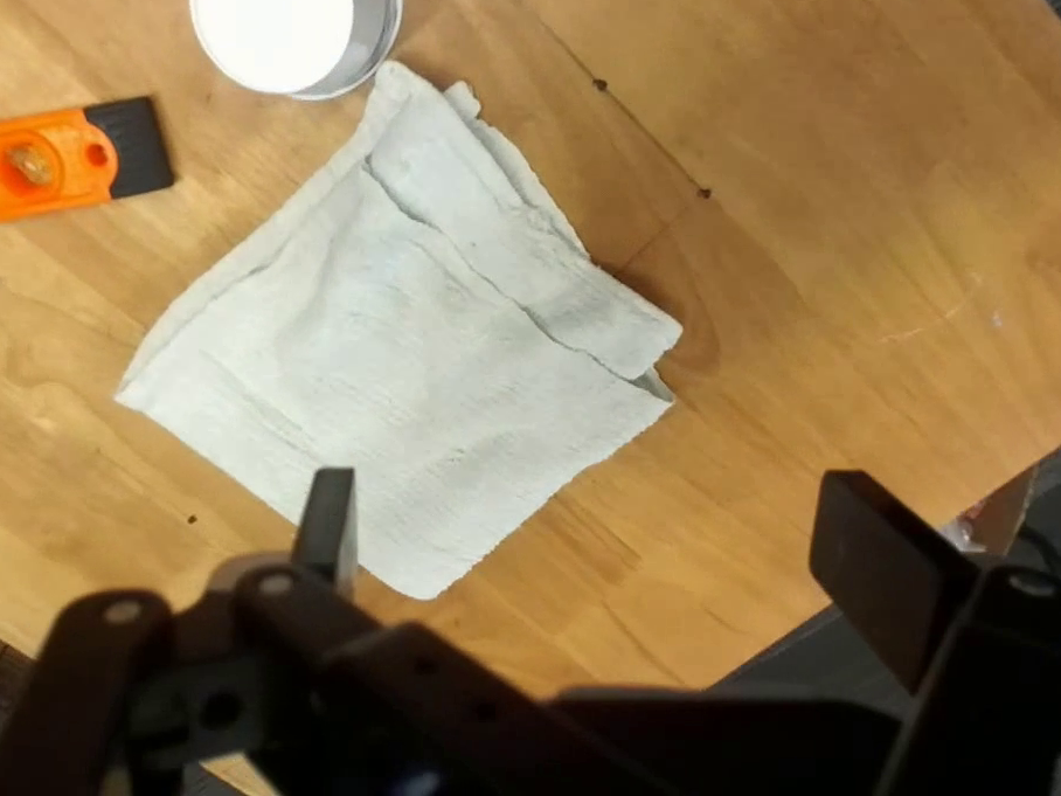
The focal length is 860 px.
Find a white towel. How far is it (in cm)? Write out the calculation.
Position in the image: (409, 341)
Edges: (280, 513), (554, 204)
Span in pixels = √((554 - 280)² + (513 - 204)²) = 413 px
Physical span ≈ 21.3 cm
Distance = focal length · physical span / span in pixels = 860 · 21.3 / 413 = 44.4 cm
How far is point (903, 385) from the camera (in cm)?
41.8
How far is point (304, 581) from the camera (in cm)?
11.5
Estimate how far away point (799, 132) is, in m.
0.371
